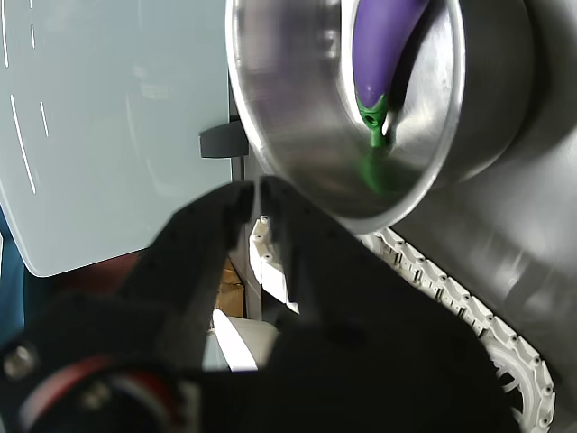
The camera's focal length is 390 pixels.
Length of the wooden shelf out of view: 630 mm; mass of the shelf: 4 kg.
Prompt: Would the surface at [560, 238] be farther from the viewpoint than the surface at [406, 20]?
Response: no

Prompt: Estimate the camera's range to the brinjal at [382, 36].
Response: 22.9 centimeters from the camera.

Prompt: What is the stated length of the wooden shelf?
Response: The stated length of the wooden shelf is 630 mm.

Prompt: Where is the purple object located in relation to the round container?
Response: Inside the container

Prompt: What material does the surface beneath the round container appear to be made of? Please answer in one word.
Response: Metal

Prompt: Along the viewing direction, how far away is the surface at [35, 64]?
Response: 36.9 centimeters.

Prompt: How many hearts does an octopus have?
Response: An octopus has three hearts.

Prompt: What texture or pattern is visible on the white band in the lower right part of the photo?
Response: The white band is made up of a chain of repeating, linked segments.

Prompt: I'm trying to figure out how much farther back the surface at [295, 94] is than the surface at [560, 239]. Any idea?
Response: I'd say 11.9 centimeters.

